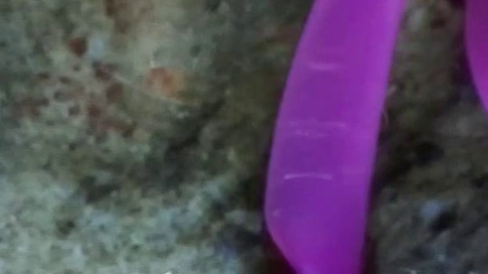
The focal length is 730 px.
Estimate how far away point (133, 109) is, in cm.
15.7
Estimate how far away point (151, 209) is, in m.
0.17
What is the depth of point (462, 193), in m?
0.16
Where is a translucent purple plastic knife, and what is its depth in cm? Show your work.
Location: (336, 83)
Edges: (276, 126), (376, 141)
Size in the image = √((376 − 276)² + (141 − 126)²) = 101 px
Actual size ≈ 2.1 cm
Depth = focal length × actual size / size in the image = 730 × 2.1 / 101 = 15.2 cm
